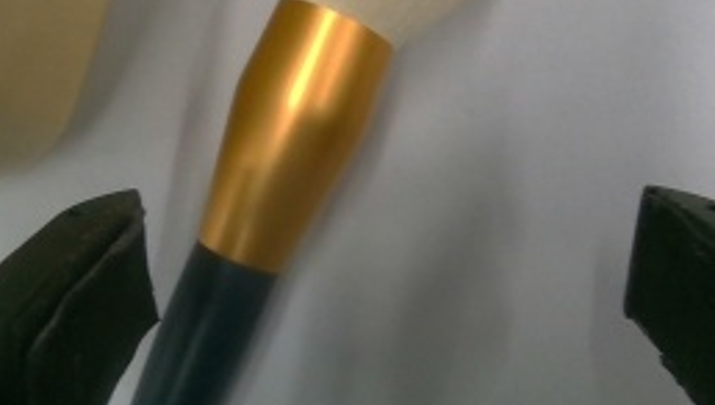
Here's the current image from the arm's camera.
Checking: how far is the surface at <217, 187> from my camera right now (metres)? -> About 0.104 m from the camera.
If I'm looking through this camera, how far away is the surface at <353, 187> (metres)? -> 0.124 m from the camera.
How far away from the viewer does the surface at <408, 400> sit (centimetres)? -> I'd say 12.5 cm.
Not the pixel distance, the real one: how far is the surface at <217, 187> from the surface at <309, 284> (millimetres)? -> Close to 31 mm.
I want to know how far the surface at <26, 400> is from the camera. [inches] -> The depth is 2.4 in.
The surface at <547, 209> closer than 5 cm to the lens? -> no
